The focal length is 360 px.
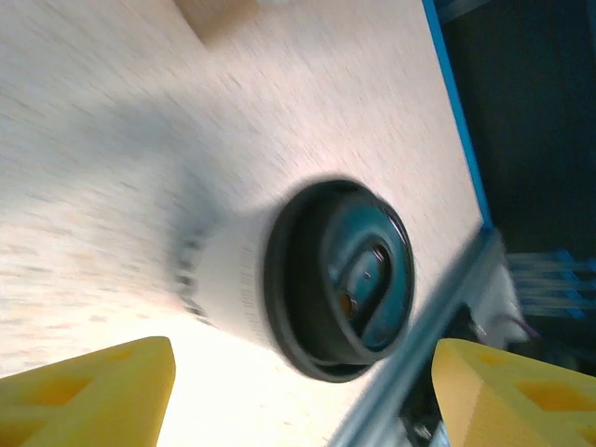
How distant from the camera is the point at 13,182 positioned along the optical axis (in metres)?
0.168

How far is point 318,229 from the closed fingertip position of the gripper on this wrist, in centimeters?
5.2

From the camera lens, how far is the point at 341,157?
34.4 cm

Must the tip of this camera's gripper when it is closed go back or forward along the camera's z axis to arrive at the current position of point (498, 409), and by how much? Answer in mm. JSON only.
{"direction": "back", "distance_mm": 29}

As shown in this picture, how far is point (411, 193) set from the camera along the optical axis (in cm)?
43.1

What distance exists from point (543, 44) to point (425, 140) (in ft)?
0.746

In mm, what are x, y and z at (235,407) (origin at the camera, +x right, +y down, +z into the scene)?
(-41, 122, 238)

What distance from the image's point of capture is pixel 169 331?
21.3 cm

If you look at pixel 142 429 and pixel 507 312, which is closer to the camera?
pixel 142 429

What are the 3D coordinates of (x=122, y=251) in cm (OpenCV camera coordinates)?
(-9.6, 1.6, 19.8)

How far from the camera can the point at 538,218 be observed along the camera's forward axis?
59.1 centimetres

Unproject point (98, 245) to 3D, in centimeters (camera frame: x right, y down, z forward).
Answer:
(-10.5, 1.2, 19.0)

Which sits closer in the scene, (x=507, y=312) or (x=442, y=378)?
(x=442, y=378)

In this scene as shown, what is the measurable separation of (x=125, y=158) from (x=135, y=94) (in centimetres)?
4.0

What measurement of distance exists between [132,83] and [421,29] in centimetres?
43.4

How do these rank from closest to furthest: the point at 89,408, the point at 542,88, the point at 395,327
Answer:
the point at 89,408 → the point at 395,327 → the point at 542,88

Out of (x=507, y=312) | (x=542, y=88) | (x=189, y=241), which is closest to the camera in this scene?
(x=189, y=241)

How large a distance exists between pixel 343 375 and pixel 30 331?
145 millimetres

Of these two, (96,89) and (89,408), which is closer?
(89,408)

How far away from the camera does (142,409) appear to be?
0.256ft

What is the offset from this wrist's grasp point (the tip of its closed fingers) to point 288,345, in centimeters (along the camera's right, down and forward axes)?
(-0.5, 1.0, 3.8)

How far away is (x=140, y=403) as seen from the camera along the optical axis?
0.076 meters

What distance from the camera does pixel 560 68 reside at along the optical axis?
1.636 feet

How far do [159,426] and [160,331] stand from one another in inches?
5.13

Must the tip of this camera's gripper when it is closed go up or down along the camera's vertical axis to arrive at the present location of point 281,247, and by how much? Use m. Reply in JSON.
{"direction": "up", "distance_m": 0.025}

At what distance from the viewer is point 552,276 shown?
613mm

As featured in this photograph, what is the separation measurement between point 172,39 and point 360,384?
1.032 ft
